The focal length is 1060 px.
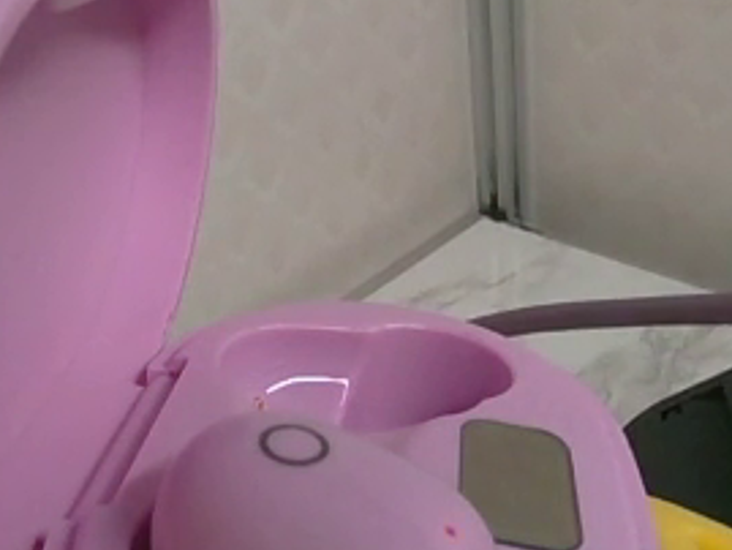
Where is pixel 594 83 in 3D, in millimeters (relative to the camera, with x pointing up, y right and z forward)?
(154, 183, 847)

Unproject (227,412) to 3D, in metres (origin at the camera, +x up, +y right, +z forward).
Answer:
(-0.011, -0.011, 0.083)

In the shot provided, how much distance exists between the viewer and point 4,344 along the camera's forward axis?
7.7 cm

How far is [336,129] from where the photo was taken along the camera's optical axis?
30.62 inches

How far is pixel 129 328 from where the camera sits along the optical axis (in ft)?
0.307

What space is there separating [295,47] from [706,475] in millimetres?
564

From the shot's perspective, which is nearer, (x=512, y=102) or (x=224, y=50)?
(x=224, y=50)

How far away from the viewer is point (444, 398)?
99mm

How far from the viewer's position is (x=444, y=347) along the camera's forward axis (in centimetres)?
9.9

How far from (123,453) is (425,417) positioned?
32mm

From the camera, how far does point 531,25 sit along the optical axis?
860 millimetres

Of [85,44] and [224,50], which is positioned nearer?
[85,44]

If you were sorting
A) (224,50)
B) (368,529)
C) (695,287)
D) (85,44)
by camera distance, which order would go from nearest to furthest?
(368,529)
(85,44)
(224,50)
(695,287)

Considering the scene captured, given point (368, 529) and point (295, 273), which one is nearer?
point (368, 529)

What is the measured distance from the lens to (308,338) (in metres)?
0.098

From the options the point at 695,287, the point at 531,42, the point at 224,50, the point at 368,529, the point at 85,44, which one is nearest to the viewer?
the point at 368,529

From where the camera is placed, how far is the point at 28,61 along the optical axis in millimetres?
71

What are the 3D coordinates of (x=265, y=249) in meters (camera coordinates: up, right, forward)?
(0.019, -0.072, 0.761)

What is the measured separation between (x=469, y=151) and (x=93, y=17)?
84.9cm

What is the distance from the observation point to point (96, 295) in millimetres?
91

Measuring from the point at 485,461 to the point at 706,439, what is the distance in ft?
0.475

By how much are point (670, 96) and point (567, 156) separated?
0.381ft
